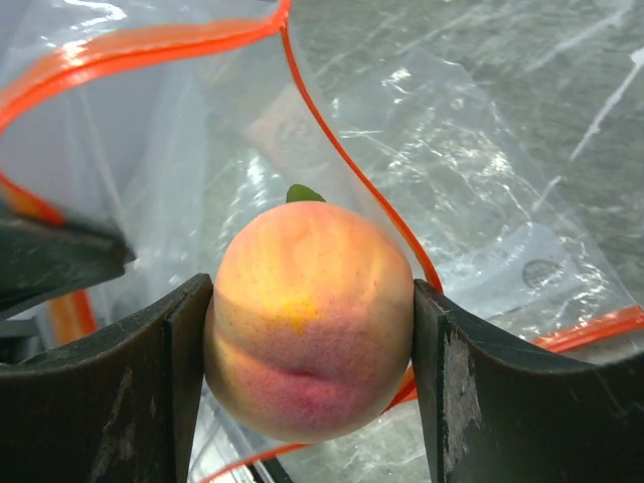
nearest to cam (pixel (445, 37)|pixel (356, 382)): pixel (356, 382)
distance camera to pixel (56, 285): 128 mm
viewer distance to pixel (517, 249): 283 mm
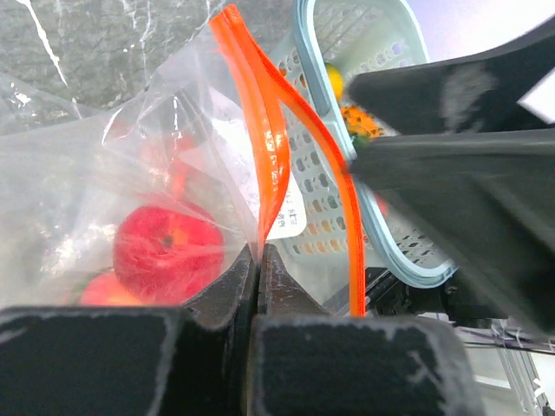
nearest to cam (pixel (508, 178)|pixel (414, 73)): pixel (508, 178)
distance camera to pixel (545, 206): 94 mm
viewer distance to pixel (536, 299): 102 mm
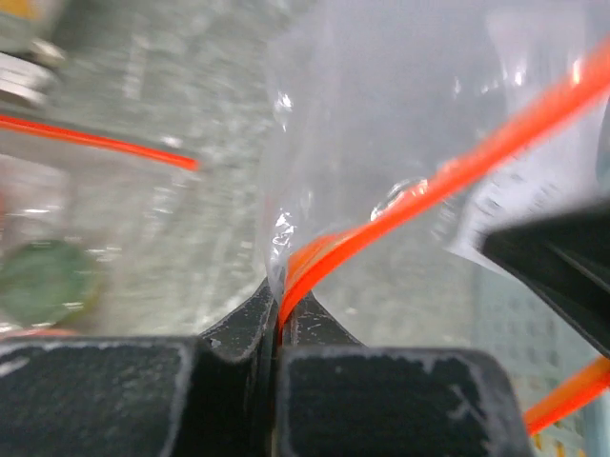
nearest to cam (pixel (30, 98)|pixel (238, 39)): pixel (30, 98)
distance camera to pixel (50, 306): 304 mm
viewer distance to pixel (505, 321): 356 mm
